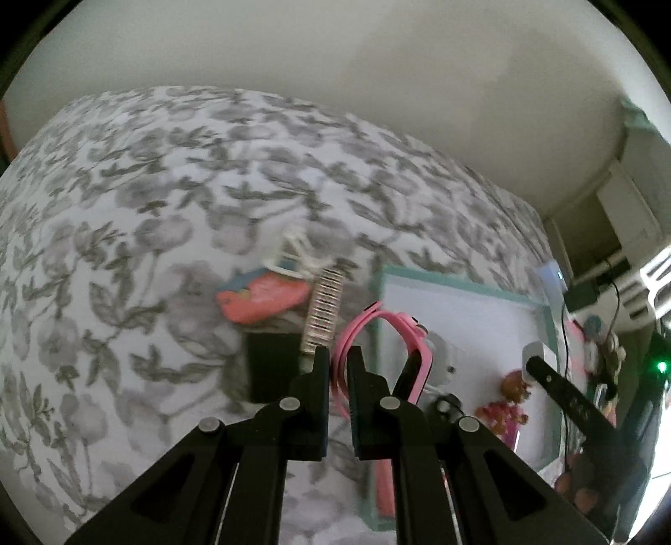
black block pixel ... (273, 364)
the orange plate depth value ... not in frame
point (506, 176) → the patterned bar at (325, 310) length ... 538 millimeters
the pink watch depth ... 127 millimeters
